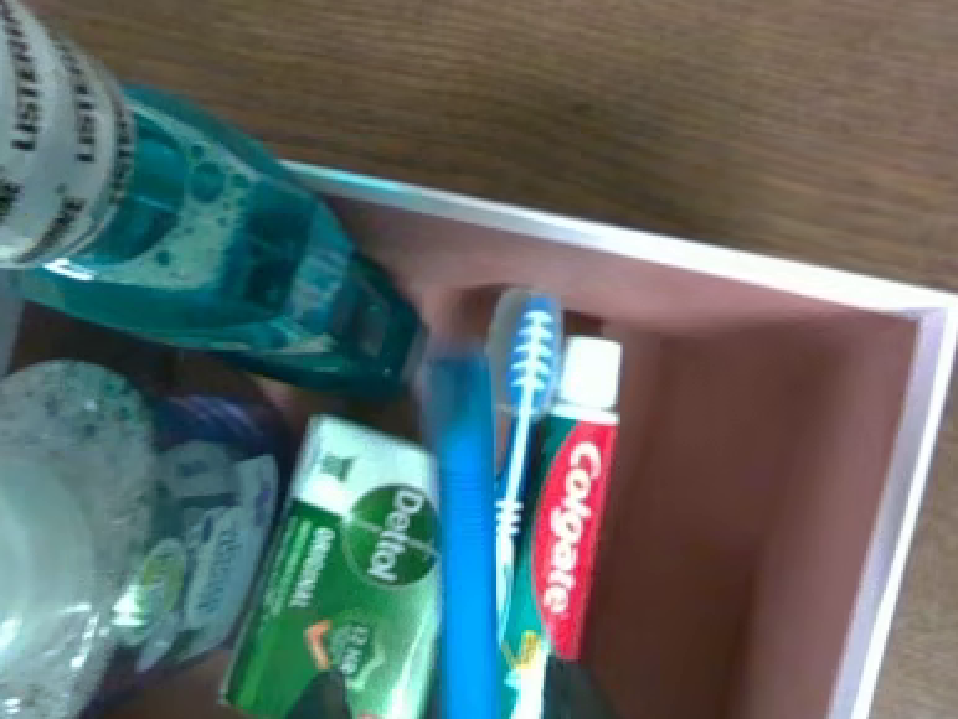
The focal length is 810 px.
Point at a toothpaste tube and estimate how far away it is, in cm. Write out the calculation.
Position in the image: (557, 549)
Edge pixels: (514, 578), (588, 591)
Size in the image = sqrt((588 - 514)^2 + (591 - 578)^2) = 75 px
Actual size ≈ 2.0 cm
Distance from the camera = focal length * actual size / size in the image = 810 * 2.0 / 75 = 21.6 cm
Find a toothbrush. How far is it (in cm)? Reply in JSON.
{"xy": [524, 335], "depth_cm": 22.1}
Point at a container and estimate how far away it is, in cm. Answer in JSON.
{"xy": [755, 407], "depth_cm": 23.2}
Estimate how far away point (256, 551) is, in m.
0.230
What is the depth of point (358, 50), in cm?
26.2
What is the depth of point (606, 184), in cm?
24.6
